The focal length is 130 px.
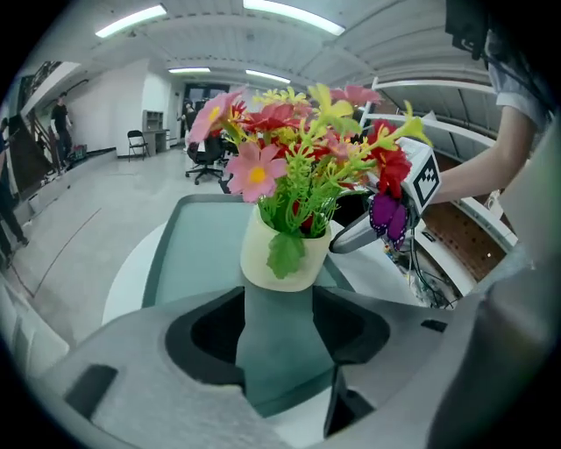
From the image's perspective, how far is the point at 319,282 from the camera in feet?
0.57

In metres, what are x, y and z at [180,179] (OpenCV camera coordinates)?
(-1.653, -0.722, 1.815)

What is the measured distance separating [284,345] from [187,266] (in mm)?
146

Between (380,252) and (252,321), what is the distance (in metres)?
0.32

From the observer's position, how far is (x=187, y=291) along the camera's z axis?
12.0 cm

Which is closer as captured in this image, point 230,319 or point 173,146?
point 230,319

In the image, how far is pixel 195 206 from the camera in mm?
246

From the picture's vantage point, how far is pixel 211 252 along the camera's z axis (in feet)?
0.57

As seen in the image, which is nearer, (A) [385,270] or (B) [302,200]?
(B) [302,200]

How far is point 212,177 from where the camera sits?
2.06 meters

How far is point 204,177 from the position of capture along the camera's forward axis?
6.582ft

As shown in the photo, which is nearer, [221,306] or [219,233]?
[221,306]

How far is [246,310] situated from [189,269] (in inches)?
3.41

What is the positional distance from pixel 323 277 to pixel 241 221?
174 mm

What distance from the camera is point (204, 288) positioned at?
0.13 metres

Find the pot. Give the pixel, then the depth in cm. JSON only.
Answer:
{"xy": [287, 282], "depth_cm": 14.0}

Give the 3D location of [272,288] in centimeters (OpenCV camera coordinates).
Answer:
(-1.0, 7.6, 14.6)

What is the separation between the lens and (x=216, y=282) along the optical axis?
0.461ft
